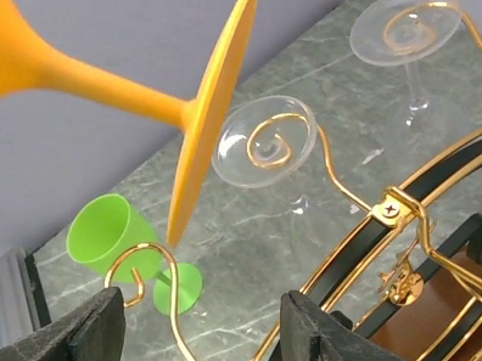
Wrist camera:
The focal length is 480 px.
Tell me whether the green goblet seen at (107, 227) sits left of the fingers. Yes.
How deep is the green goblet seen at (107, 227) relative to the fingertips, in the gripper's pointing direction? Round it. 11 in.
